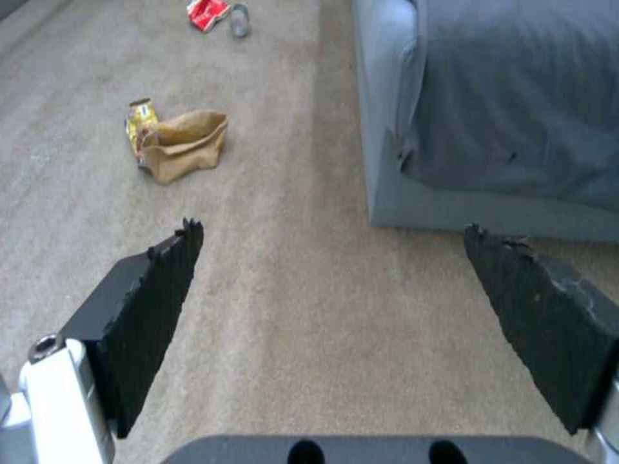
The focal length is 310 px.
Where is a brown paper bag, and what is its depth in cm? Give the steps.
Location: (186, 144)
Edge pixels: (145, 159), (226, 130)
Size in pixels = √((226 − 145)² + (159 − 130)²) = 86 px
True size ≈ 17.4 cm
Depth = focal length × true size ÷ size in pixels = 310 × 17.4 ÷ 86 = 62.7 cm
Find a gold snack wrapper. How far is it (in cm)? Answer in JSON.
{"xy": [140, 121], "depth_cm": 75.3}
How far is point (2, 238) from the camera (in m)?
0.59
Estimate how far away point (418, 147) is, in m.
0.41
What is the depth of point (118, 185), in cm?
66.5
